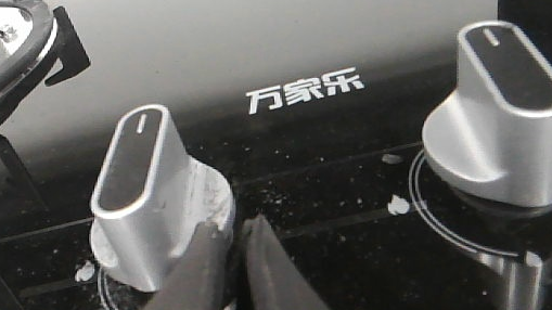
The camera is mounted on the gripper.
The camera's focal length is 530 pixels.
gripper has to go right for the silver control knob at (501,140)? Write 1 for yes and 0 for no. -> 1
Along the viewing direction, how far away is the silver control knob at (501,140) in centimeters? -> roughly 13.1 cm
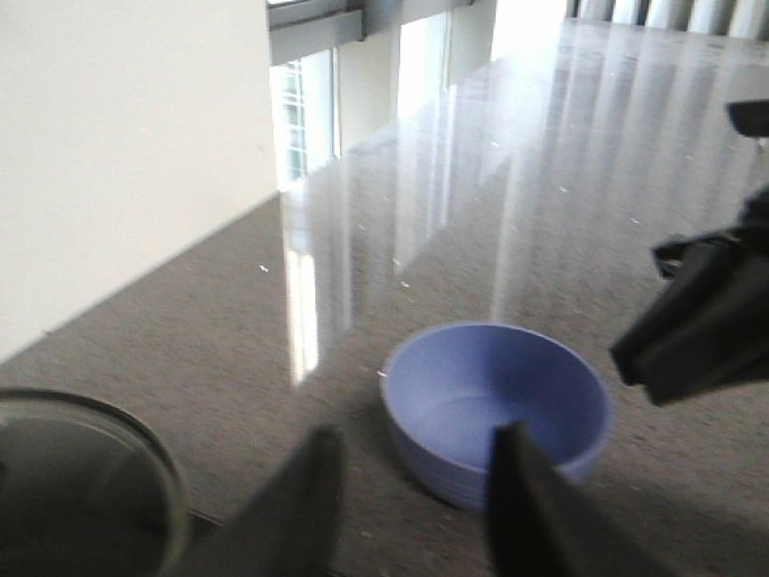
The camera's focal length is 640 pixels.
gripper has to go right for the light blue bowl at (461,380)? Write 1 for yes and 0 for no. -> 1
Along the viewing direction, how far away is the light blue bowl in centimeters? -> roughly 48.0 cm
